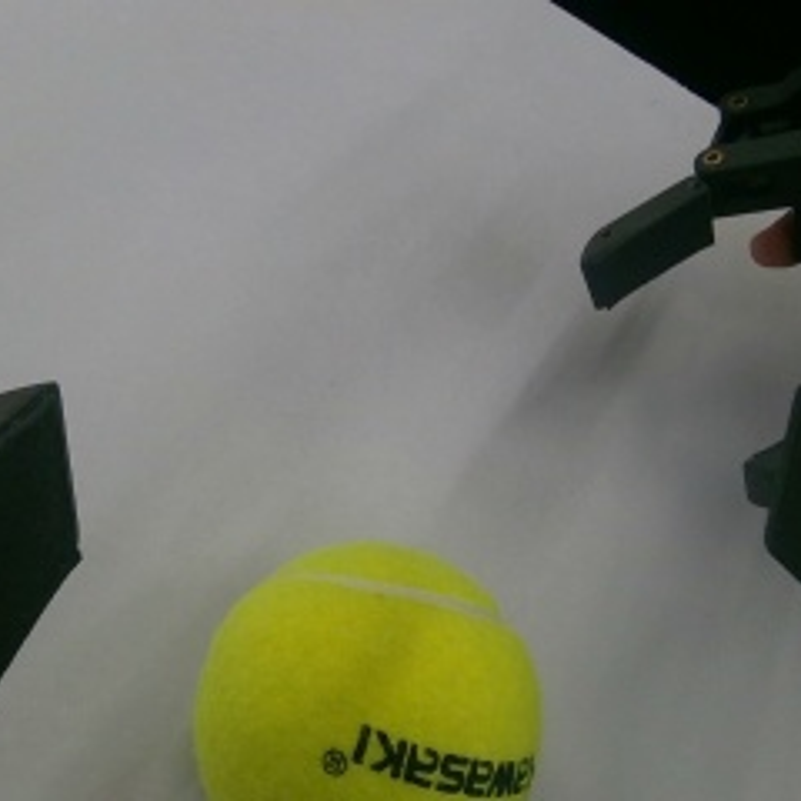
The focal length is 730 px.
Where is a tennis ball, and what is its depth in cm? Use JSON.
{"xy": [372, 689], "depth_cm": 11.5}
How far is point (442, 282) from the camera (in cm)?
25.6
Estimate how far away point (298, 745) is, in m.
0.113
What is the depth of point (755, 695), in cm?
21.0
